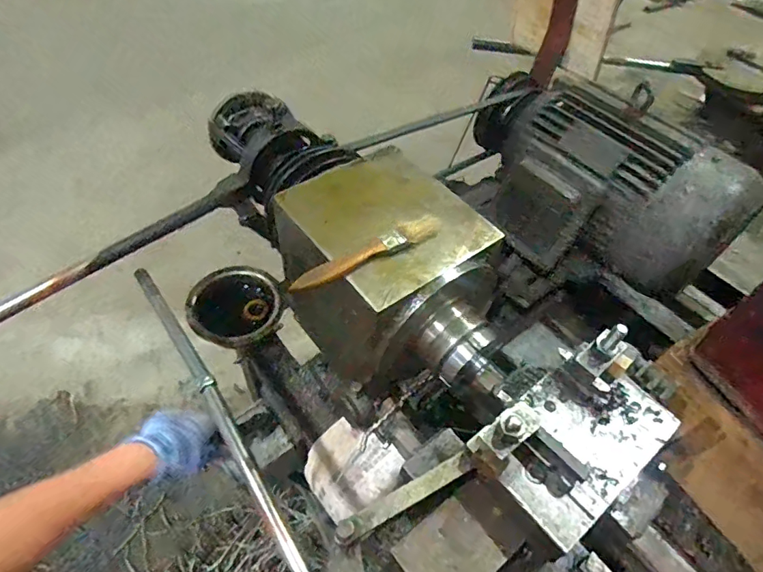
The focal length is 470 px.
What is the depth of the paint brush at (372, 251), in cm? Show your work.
Edges: (287, 287), (438, 221)
Physical span across the line of sight ≈ 14.6 cm
Span in pixels = √((438 − 287)² + (287 − 221)²) = 165 px
Depth = focal length × physical span ÷ span in pixels = 470 × 14.6 ÷ 165 = 41.6 cm
